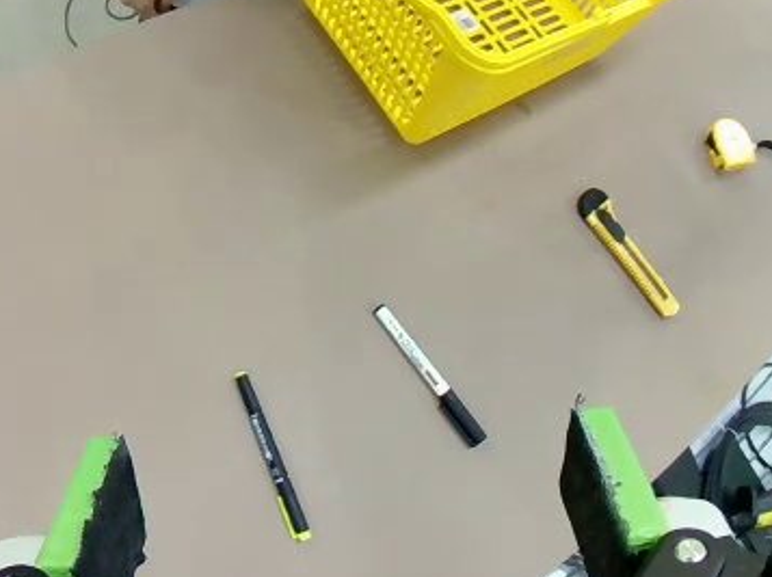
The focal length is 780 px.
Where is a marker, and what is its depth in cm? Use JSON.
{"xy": [429, 377], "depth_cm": 61.0}
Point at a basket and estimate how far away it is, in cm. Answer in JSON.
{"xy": [357, 18], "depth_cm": 64.7}
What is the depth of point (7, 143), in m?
0.628
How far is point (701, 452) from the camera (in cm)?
78.2
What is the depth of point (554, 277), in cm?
67.6
